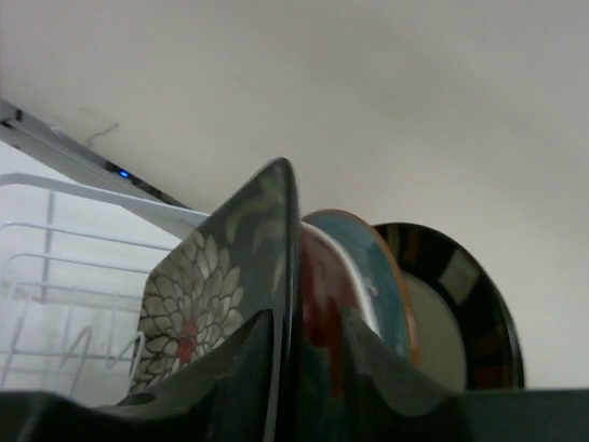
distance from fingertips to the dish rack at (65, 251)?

The separation between the fingertips and the dish rack at (65, 251) measures 333 millimetres.

